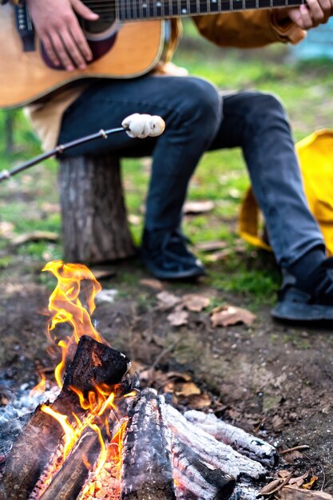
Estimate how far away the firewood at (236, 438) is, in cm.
223.0
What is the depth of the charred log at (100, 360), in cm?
209.2
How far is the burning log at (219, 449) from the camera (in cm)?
207.4
